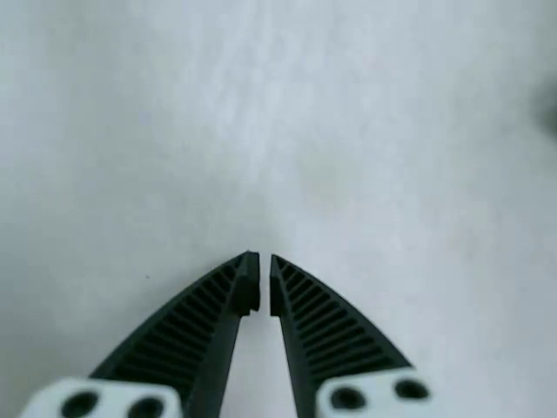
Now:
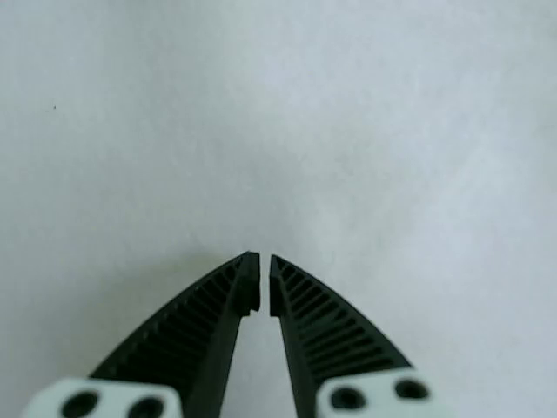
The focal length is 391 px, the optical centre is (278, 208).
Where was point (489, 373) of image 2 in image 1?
[362, 293]
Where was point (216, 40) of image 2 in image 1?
out of view
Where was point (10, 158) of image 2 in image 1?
out of view
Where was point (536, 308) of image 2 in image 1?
[383, 215]
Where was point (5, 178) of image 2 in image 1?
out of view
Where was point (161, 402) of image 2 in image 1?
on the gripper
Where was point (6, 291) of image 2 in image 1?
out of view
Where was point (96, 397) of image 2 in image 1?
on the gripper
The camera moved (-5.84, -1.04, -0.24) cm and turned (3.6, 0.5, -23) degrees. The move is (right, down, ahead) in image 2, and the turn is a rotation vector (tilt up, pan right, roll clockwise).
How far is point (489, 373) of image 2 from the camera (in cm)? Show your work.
In image 1: (362, 293)
Lens distortion: small
Without the rotation = (362, 293) rotated by (-3.6, -0.5, 23) degrees = (315, 344)
Shift in x = 315 − 489 = -174 px
Pixels from centre = 315 − 278 = 37 px
Depth = (focal length × move right − pixels from centre × move ahead) ÷ shift = (391 × (-5.84) − 37 × (-0.24)) ÷ (-174) = (-2283.44 − (-8.88)) ÷ (-174) = -2274.56 ÷ (-174) = 13.1 cm
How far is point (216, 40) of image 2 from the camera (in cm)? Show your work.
In image 1: out of view, so can't triangulate
Depth by eye ≈ 14.9 cm
